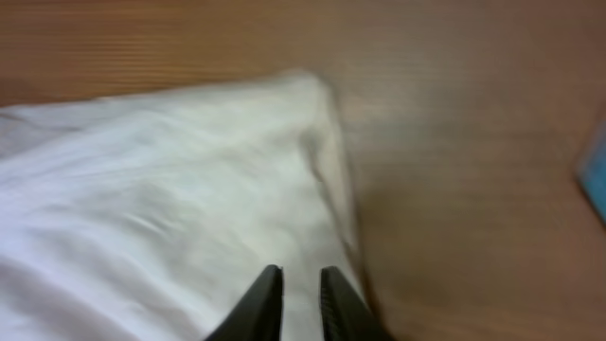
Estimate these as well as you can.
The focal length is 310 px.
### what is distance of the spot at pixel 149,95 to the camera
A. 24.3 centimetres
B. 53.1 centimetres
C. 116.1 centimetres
A

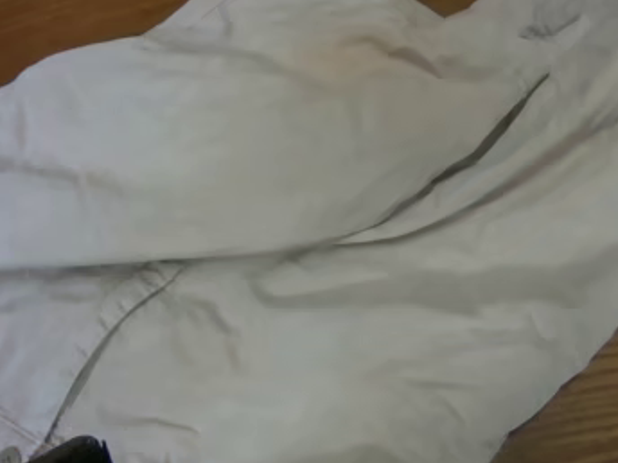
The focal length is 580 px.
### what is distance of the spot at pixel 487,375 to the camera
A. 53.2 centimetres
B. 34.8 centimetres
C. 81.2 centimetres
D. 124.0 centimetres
B

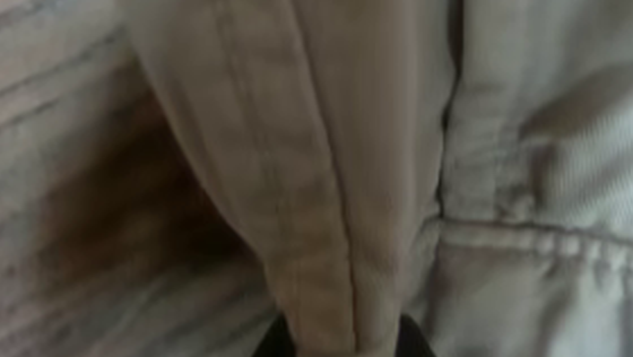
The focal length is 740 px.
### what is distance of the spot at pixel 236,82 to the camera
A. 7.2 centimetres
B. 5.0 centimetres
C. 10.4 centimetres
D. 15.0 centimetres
C

